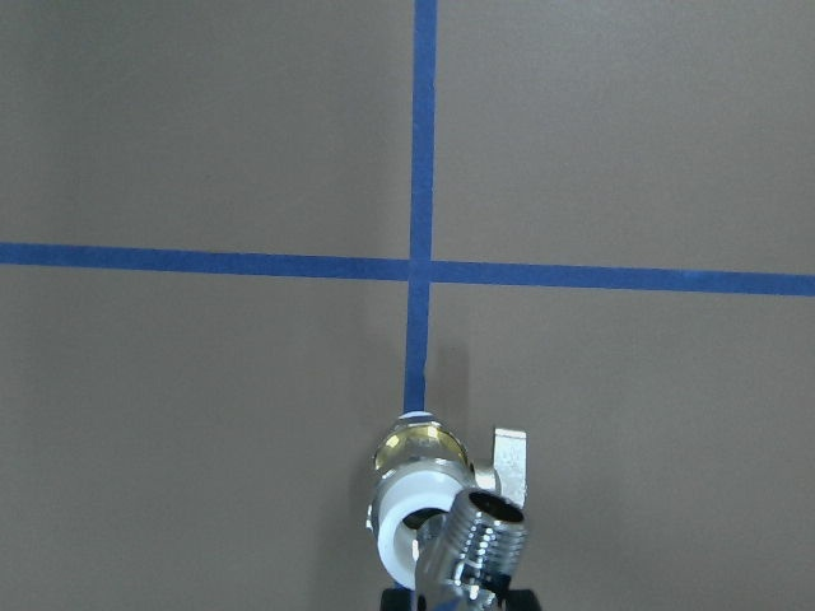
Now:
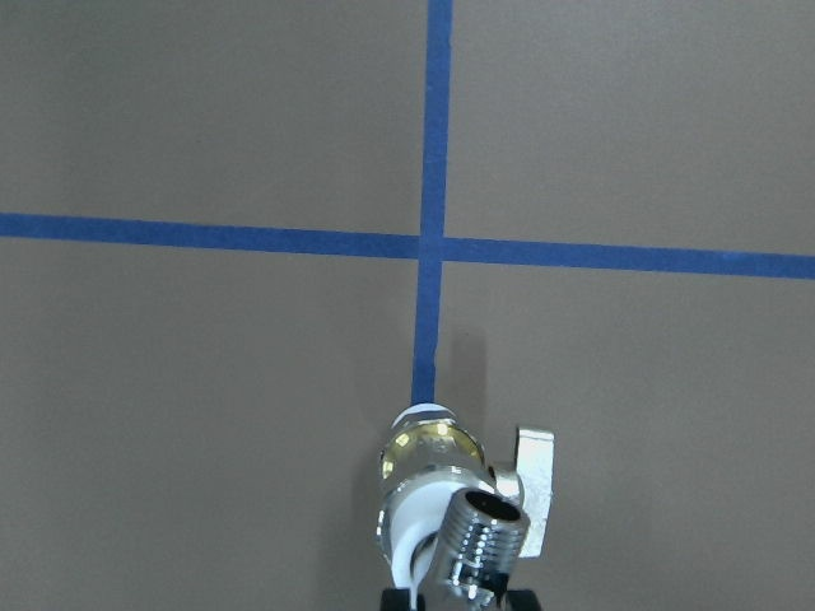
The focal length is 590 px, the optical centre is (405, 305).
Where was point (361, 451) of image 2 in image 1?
[358, 455]
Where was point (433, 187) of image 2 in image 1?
[420, 216]
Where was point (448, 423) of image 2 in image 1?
[436, 426]
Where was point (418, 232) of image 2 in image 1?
[408, 256]
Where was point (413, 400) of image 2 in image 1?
[405, 408]
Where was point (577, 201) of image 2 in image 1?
[551, 227]
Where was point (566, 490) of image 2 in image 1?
[544, 488]
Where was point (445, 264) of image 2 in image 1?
[432, 285]
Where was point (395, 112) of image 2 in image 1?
[385, 148]
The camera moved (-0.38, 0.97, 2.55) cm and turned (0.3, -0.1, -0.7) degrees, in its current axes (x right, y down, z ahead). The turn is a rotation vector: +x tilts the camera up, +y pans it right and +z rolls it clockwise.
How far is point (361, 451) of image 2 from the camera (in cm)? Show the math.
Match in image 1: (358, 455)
Lens distortion: small
Without the rotation = (358, 455) rotated by (-0.3, 0.1, 0.7) degrees = (357, 458)
Shift in y = 458 - 451 = 7 px, too small to triangulate
Depth by eye: about 25.5 cm
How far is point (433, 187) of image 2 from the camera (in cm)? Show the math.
Match in image 1: (420, 216)
Lens distortion: small
Without the rotation = (420, 216) rotated by (-0.3, 0.1, 0.7) degrees = (422, 219)
Shift in y = 219 - 187 = 32 px
Pixels from centre = 219 - 305 = -86 px
Depth = (focal length * move down - pixels from centre * move ahead) / shift = (590 * 0.97 - (-86) * 2.55) / 32 = (572.3 - (-219.3)) / 32 = 791.6 / 32 = 24.7 cm
